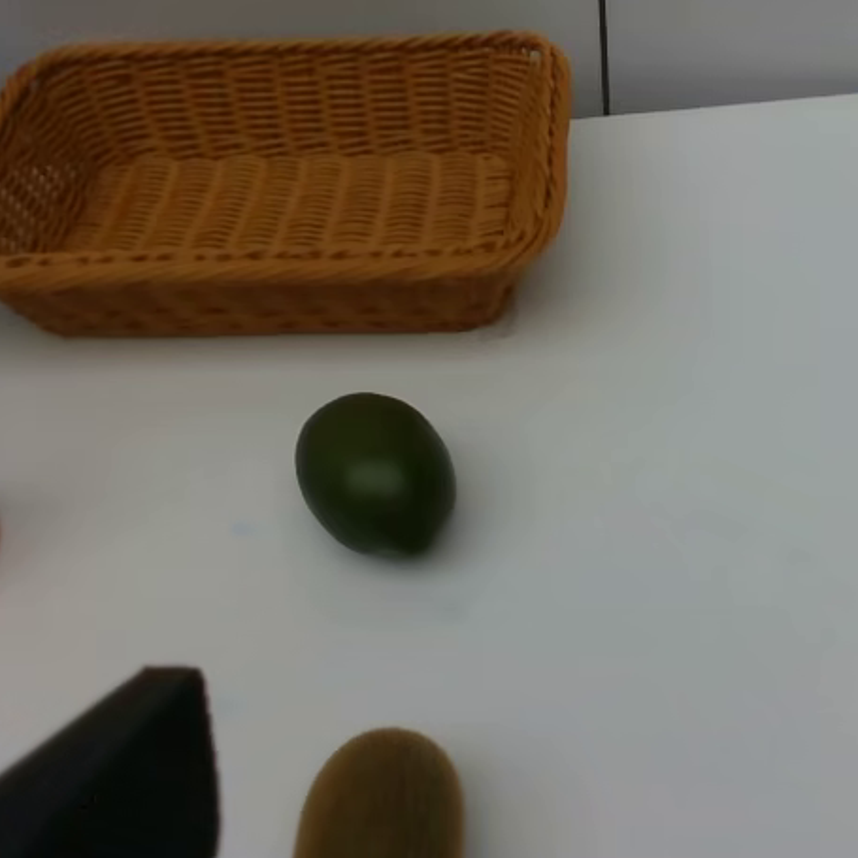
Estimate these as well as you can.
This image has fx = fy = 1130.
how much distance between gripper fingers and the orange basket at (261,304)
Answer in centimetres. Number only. 44.7
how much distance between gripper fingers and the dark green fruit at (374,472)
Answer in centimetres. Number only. 32.0
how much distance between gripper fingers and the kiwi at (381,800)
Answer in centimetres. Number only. 25.3
